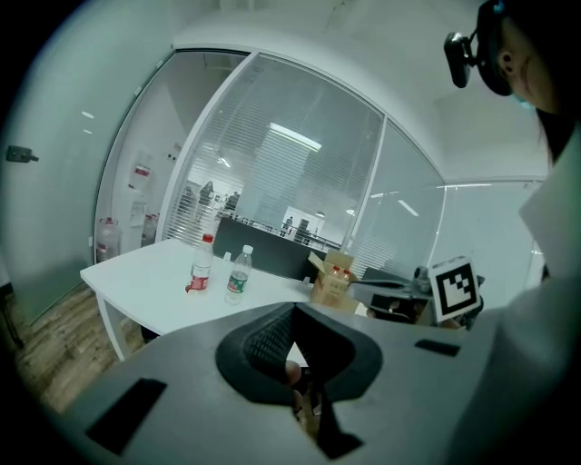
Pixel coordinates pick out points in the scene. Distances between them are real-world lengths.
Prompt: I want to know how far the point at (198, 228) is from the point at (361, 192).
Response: 118.8 centimetres.

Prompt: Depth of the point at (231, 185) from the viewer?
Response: 79.7 centimetres.

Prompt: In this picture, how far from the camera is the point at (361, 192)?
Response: 96.8 centimetres.

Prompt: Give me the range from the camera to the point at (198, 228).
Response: 78.4 centimetres.

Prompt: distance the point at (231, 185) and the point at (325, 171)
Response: 63.4 centimetres.

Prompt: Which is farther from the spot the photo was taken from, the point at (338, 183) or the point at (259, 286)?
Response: The point at (338, 183).

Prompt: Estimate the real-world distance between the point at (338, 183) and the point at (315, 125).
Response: 45.2 centimetres.

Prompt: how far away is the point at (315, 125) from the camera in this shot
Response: 82.6 centimetres.

